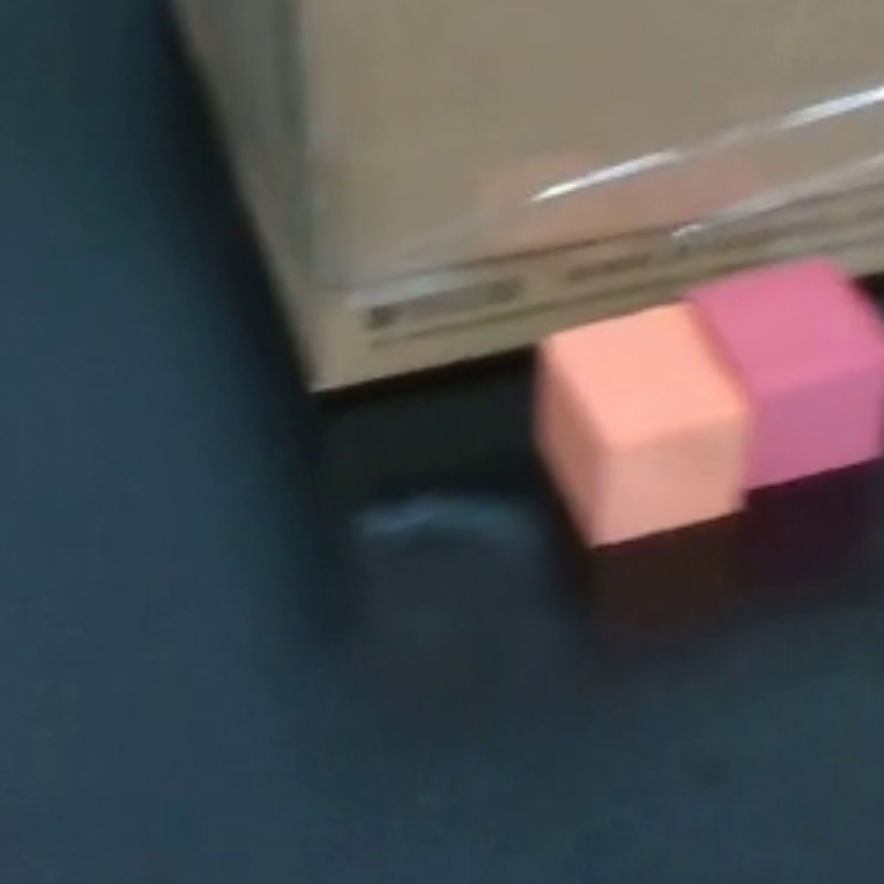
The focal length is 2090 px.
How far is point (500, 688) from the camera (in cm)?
45.5
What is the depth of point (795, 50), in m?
0.48
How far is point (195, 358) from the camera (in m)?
0.54
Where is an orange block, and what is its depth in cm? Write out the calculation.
Location: (643, 417)
Opposite edges: (616, 319), (668, 527)
Span in the image = √((668 − 616)² + (527 − 319)²) = 214 px
Actual span ≈ 4.9 cm
Distance = focal length × actual span ÷ span in the image = 2090 × 4.9 ÷ 214 = 47.9 cm
